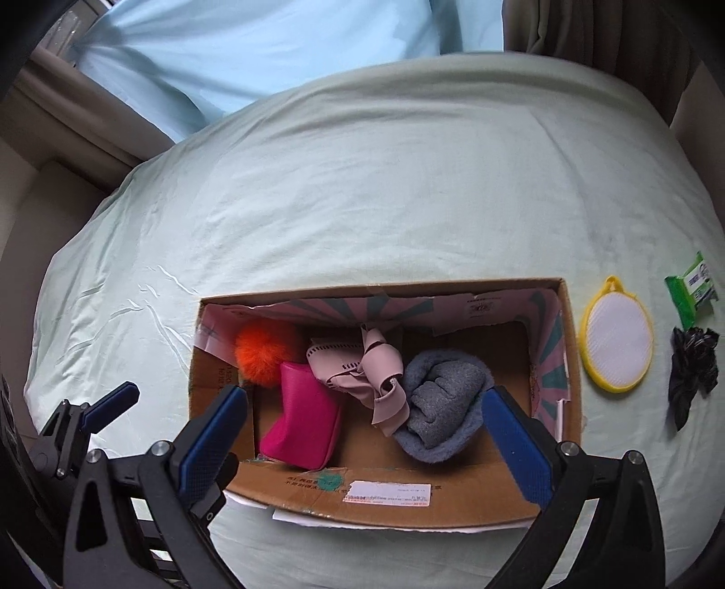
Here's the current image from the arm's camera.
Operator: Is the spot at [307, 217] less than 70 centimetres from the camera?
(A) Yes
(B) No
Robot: (A) Yes
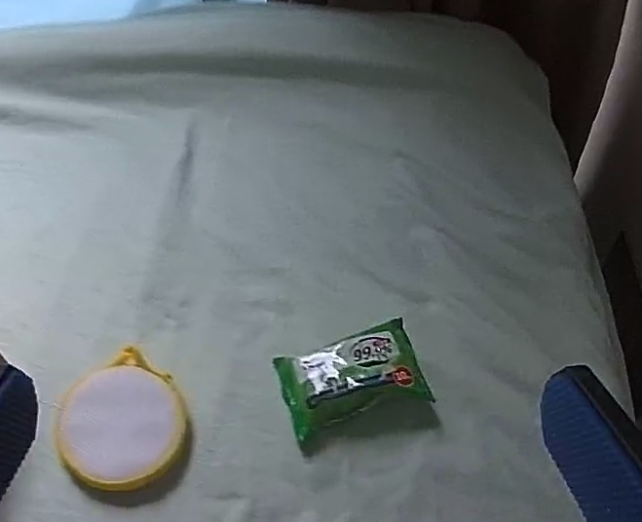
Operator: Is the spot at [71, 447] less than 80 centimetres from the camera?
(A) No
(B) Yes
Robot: (B) Yes
